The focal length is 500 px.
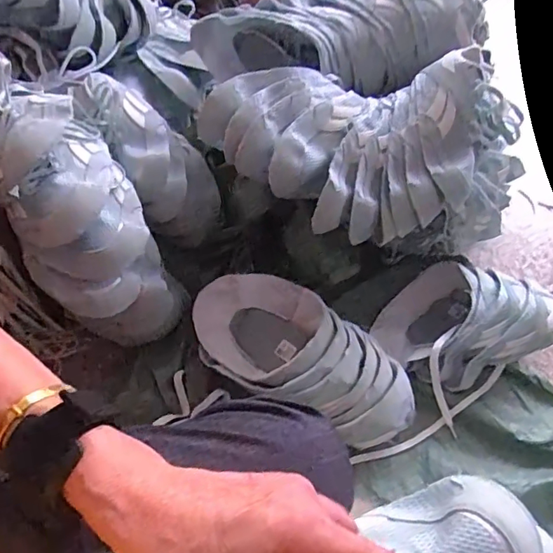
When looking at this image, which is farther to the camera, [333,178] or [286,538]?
[333,178]

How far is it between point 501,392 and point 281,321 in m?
0.392

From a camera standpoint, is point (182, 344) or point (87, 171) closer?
point (87, 171)

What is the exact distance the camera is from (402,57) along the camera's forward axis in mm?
755

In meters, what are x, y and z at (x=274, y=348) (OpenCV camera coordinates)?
(-0.002, 0.109, 0.760)

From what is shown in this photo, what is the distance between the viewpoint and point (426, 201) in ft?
2.271

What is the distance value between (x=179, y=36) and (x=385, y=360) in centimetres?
74.7

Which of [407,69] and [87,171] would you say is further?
[407,69]

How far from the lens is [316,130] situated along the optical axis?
2.209ft

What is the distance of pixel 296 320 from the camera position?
30.79 inches

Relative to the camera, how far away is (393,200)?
68.2 cm

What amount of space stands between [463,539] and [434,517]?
0.084 feet

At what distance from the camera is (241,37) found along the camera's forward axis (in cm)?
81.1

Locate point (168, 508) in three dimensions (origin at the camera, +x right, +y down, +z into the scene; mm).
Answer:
(-49, 106, 228)

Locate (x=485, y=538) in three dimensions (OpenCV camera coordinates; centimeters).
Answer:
(13.1, 16.4, 31.4)

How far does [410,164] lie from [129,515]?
1.894 feet

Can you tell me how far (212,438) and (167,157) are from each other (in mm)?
490

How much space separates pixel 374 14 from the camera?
2.536 feet

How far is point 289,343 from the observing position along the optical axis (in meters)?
0.754

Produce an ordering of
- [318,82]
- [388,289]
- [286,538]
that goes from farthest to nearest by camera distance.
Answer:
[388,289], [318,82], [286,538]

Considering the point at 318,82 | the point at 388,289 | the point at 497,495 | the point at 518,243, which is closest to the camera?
the point at 497,495

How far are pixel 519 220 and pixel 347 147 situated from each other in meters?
0.592

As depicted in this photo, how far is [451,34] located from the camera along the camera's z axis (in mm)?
736
